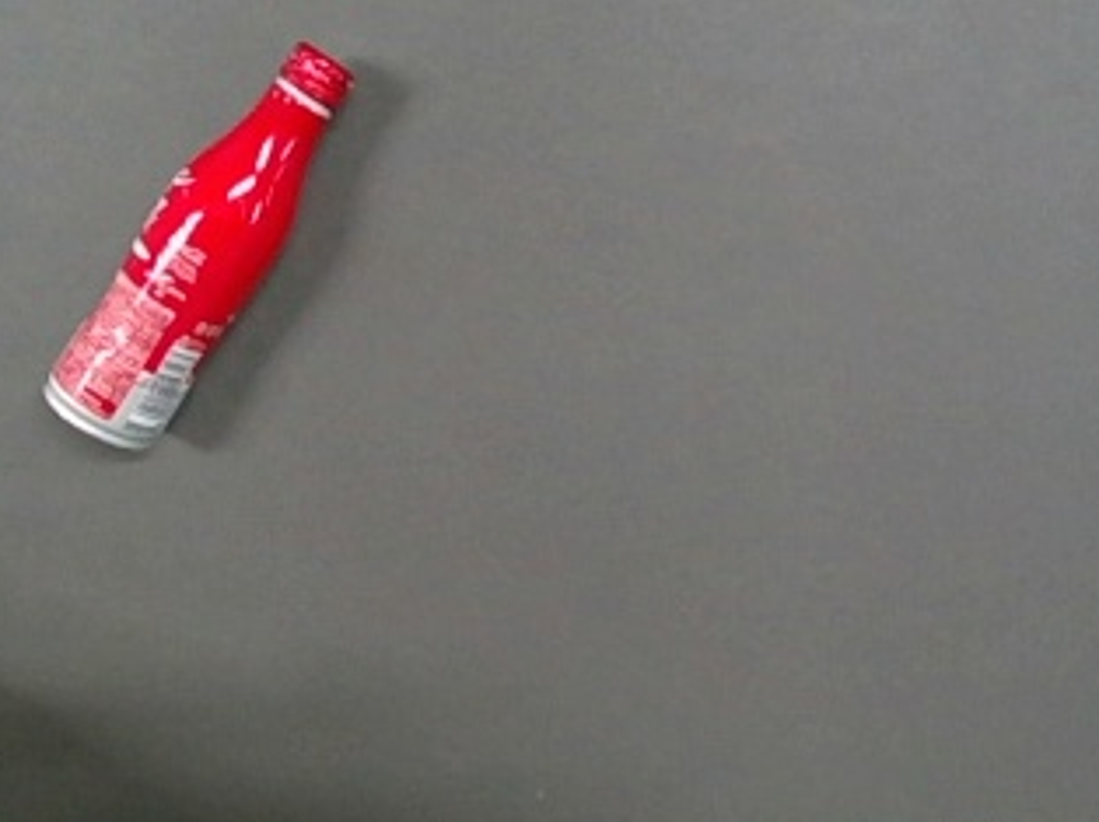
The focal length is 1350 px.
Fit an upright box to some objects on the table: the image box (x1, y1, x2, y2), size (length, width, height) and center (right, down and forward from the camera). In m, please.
red bottle: [46, 42, 354, 451], [0.185, 0.050, 0.047], [-0.141, -0.069, 0.578] m

